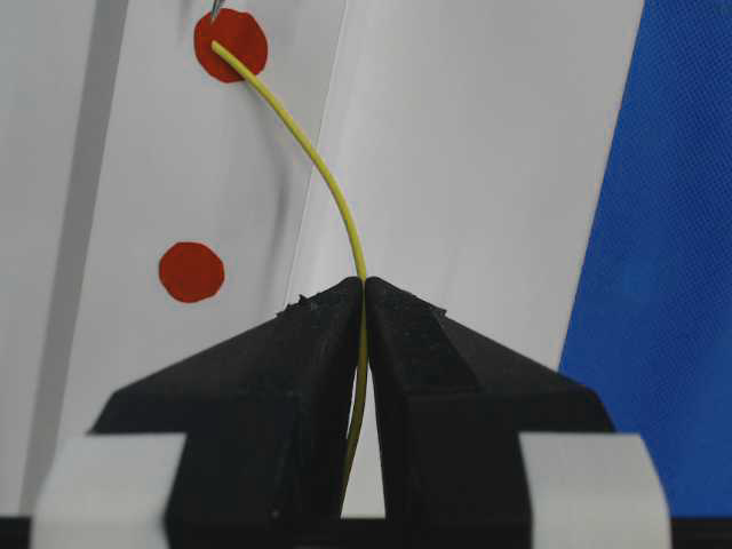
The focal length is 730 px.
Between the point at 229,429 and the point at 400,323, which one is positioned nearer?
the point at 229,429

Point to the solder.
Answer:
(333,195)

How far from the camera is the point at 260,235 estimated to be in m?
0.193

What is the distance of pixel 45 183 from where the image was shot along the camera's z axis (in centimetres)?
20.7

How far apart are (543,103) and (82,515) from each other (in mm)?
189

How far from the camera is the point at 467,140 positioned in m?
0.218

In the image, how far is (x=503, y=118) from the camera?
218 millimetres

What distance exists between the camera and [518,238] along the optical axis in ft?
0.732

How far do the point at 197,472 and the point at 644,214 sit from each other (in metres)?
0.194

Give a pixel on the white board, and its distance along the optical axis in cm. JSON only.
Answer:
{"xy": [480, 173], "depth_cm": 21.9}

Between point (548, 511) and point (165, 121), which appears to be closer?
point (548, 511)

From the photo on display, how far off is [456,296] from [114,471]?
16.7cm

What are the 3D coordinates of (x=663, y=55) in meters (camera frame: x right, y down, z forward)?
(0.094, -0.064, 0.218)

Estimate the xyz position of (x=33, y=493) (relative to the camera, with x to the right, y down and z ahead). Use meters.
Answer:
(-0.097, 0.068, 0.220)

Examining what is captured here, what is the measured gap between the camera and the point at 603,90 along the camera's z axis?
218 mm

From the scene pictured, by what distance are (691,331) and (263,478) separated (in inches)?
7.99

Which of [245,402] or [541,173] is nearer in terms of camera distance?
[245,402]

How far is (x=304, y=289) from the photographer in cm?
21.8

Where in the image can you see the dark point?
(213, 10)

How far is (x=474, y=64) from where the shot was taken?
214 mm
